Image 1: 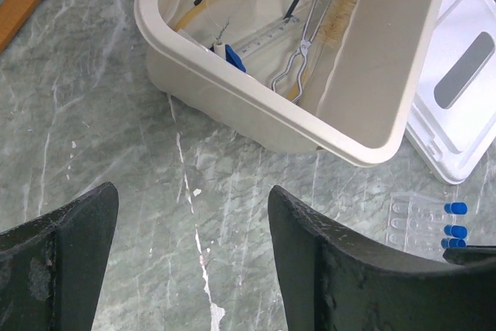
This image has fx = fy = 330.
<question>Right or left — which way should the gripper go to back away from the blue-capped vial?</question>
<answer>left</answer>
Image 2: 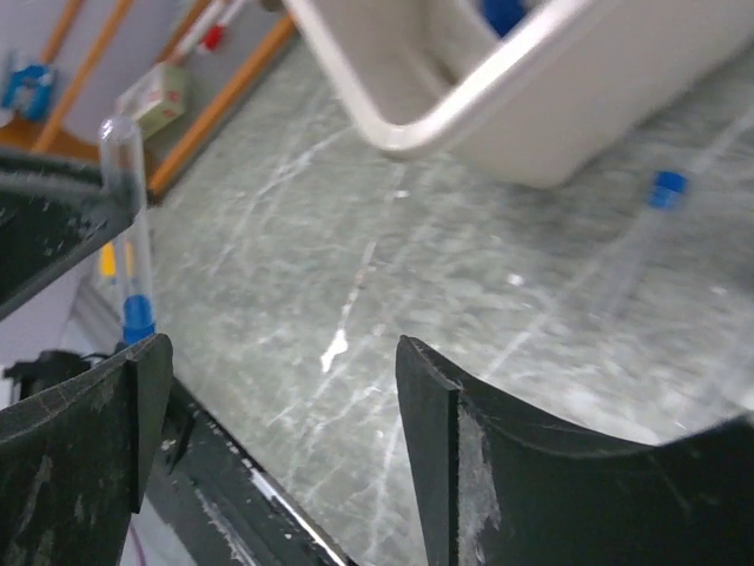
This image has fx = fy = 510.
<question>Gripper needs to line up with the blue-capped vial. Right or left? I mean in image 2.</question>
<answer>right</answer>
